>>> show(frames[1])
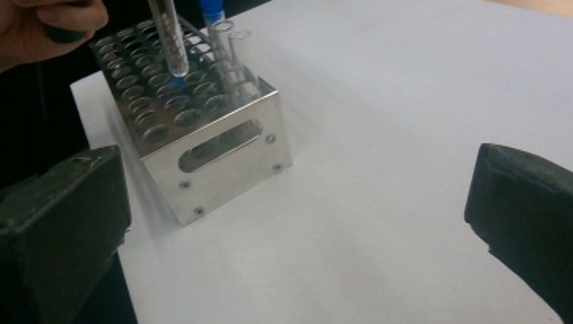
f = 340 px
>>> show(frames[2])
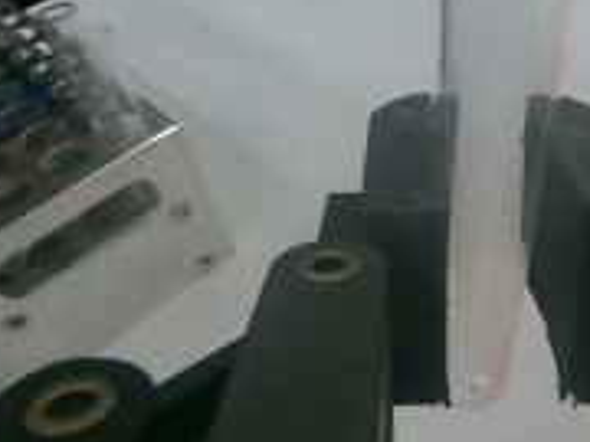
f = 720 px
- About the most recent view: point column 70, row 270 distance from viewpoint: 285 millimeters
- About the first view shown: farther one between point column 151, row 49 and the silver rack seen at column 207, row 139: Point column 151, row 49
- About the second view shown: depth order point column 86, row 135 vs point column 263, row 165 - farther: Point column 263, row 165
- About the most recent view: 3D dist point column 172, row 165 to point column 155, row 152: 9 millimeters
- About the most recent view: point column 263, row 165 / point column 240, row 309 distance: 91 millimeters
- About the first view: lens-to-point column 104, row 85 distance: 441 millimeters
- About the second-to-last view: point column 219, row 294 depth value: 214 millimeters
